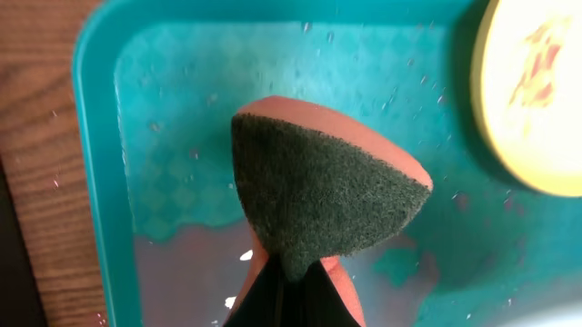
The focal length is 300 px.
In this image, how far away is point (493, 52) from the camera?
0.18 metres

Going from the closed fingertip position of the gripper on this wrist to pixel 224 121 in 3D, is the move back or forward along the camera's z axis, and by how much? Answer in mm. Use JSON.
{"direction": "forward", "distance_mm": 83}

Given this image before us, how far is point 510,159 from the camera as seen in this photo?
0.651ft

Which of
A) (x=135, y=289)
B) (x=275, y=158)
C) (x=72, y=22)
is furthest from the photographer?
(x=135, y=289)

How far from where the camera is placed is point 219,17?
16.7 centimetres

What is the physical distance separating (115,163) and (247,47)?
0.10 m

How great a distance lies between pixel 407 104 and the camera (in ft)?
0.64

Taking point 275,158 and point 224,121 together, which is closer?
point 275,158

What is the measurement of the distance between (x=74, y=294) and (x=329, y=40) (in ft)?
0.73

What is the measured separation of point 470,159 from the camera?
209mm

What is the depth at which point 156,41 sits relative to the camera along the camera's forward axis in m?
0.17

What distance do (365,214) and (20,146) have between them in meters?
0.20

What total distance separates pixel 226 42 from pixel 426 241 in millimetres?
191

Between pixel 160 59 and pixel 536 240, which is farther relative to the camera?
pixel 536 240

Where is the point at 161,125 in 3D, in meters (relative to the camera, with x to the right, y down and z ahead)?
(-0.077, -0.023, 0.174)

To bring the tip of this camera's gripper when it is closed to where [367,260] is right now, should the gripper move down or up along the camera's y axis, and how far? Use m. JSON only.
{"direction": "down", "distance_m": 0.034}

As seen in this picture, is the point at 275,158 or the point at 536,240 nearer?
the point at 275,158

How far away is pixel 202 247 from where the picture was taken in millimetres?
188

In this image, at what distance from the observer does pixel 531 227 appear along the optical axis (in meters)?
0.23

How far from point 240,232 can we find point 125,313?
84 millimetres

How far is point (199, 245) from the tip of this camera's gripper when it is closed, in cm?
11.0

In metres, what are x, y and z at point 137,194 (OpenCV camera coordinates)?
(-0.093, 0.018, 0.177)

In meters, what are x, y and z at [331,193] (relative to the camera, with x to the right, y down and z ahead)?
(0.010, 0.007, 0.076)

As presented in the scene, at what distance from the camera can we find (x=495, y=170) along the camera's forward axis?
0.21 m

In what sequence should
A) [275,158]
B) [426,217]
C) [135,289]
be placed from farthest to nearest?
[426,217], [135,289], [275,158]

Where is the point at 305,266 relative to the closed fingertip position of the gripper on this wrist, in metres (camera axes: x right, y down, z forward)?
(0.004, -0.006, -0.016)

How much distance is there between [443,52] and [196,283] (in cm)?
22.2
